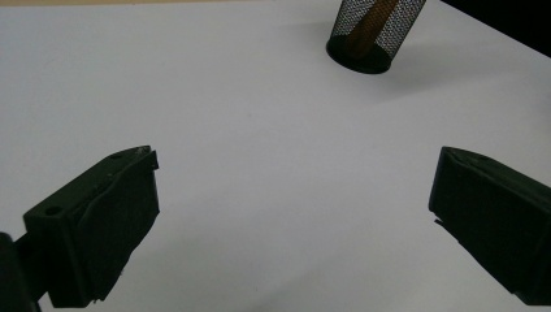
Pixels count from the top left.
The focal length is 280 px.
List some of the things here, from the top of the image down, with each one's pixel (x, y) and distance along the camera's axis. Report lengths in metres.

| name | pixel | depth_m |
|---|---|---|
| black mesh pen holder | [367, 35] | 0.302 |
| brown wooden stick | [360, 40] | 0.308 |

